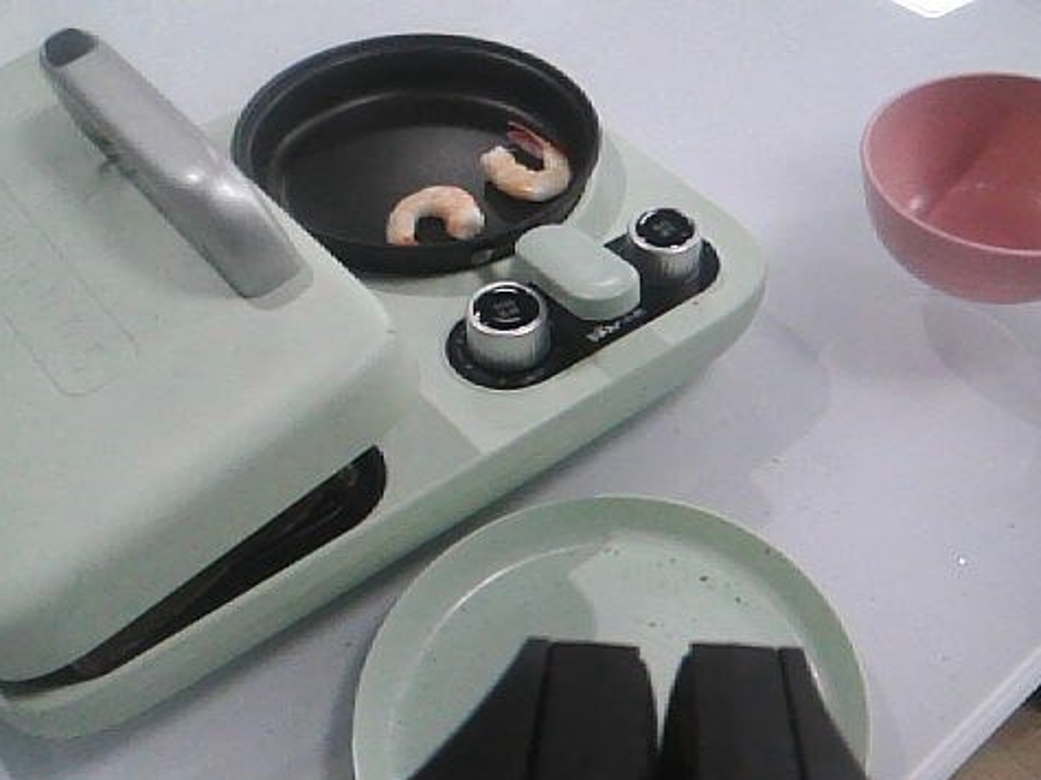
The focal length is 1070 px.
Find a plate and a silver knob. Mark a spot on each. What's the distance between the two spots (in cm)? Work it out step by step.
Plate: at (651, 575), depth: about 44.0 cm
Silver knob: at (505, 318), depth: about 42.6 cm
Gap in the image plane: about 11.8 cm
Depth gap = 44.0 - 42.6 = 1.4 cm
Total distance = sqrt(gap in the image plane^2 + depth gap^2) = sqrt(11.8^2 + 1.4^2) = 11.9 cm
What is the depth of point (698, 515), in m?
0.441
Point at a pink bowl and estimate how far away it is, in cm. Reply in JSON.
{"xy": [987, 202], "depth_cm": 56.7}
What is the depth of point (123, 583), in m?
0.324
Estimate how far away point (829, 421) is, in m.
0.505
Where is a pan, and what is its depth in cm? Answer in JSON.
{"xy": [380, 119], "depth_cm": 55.2}
